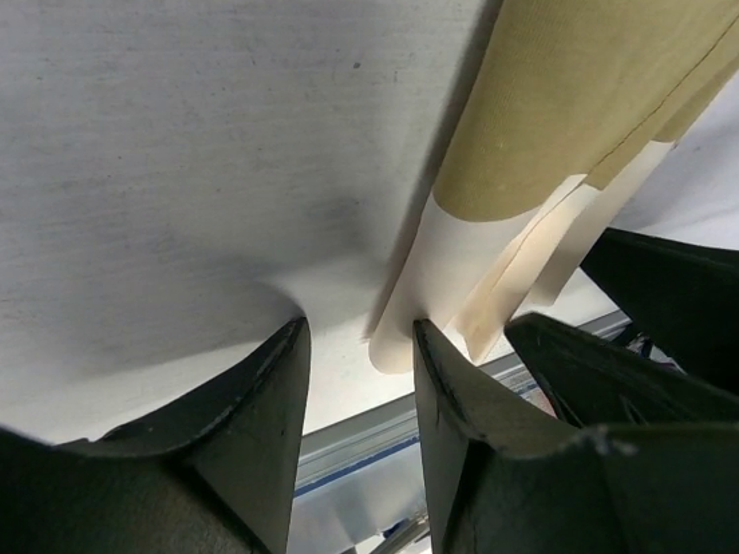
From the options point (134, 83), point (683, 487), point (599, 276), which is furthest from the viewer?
point (599, 276)

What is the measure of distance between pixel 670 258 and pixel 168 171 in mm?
159

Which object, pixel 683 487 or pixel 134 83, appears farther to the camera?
pixel 134 83

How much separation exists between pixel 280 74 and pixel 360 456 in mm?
282

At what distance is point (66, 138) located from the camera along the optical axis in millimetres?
75

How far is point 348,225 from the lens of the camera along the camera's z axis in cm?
12.3

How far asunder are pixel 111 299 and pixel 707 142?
197 mm

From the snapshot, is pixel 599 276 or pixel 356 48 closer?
pixel 356 48

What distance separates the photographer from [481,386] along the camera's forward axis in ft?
0.308

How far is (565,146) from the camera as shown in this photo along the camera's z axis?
0.371 ft

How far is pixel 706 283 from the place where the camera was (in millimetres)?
169

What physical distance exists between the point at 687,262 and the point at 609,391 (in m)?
0.055

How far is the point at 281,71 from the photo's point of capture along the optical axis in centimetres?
8.2

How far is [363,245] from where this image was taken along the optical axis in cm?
13.4

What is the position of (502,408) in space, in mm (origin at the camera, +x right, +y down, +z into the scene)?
(21, 21, 83)

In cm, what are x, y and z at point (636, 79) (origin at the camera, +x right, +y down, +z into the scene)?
(5.6, -4.2, 10.8)

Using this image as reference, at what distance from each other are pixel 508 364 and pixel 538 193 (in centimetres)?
21.0

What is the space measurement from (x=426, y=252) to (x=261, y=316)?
0.046 metres

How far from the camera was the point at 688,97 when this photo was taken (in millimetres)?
125

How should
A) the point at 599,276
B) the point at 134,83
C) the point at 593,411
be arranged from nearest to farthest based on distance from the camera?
the point at 134,83, the point at 593,411, the point at 599,276

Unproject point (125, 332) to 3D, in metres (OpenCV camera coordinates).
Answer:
(-0.054, 0.012, 0.117)

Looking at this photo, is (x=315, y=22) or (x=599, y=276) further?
(x=599, y=276)

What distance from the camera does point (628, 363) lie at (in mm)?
144
